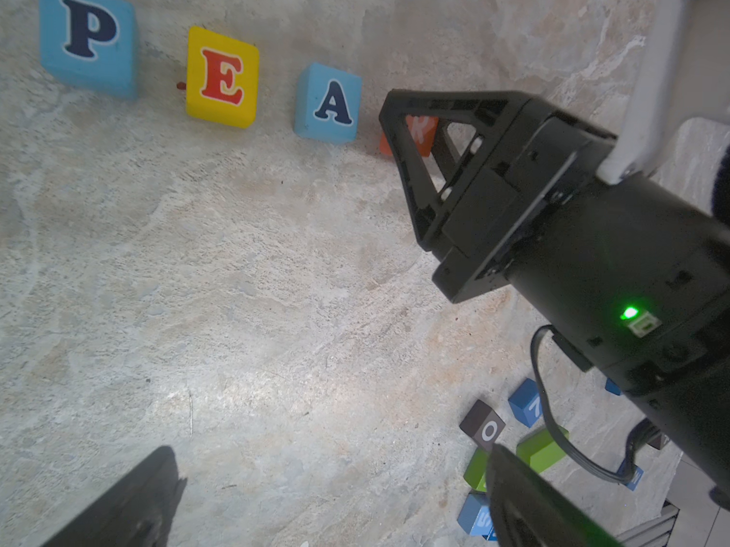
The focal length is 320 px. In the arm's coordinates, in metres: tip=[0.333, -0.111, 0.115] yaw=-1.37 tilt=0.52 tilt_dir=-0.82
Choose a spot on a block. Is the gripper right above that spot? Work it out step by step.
Block: pixel (88, 35)
Spot straight below the gripper: (255, 332)
Error right in the picture ≈ -0.058 m
Error up in the picture ≈ 0.124 m
Picture right, in the arm's axes = (cos(yaw), sin(yaw)) = (cos(-1.37), sin(-1.37)) = (0.199, -0.980)
Picture up, in the arm's axes = (-sin(yaw), cos(yaw)) = (0.980, 0.199)
Move = error right · picture right + error up · picture up = -0.058 · (0.199, -0.980) + 0.124 · (0.980, 0.199) = (0.110, 0.082) m
New position = tip + move = (0.333, -0.111) + (0.110, 0.082) = (0.443, -0.029) m
Length of the move = √(0.110² + 0.082²) = 0.137 m
Lined up (within 0.02 m)? 0.137 ≥ 0.02, so no
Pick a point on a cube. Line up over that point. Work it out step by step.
Cube: pixel (329, 87)
Spot straight below the gripper: (255, 332)
Error right in the picture ≈ 0.036 m
Error up in the picture ≈ 0.119 m
Picture right, in the arm's axes = (cos(yaw), sin(yaw)) = (cos(-1.37), sin(-1.37)) = (0.199, -0.980)
Picture up, in the arm's axes = (-sin(yaw), cos(yaw)) = (0.980, 0.199)
Move = error right · picture right + error up · picture up = 0.036 · (0.199, -0.980) + 0.119 · (0.980, 0.199) = (0.124, -0.012) m
New position = tip + move = (0.333, -0.111) + (0.124, -0.012) = (0.457, -0.123) m
Length of the move = √(0.124² + (-0.012)²) = 0.125 m
Lined up to begin with (within 0.02 m)? 0.125 ≥ 0.02, so no
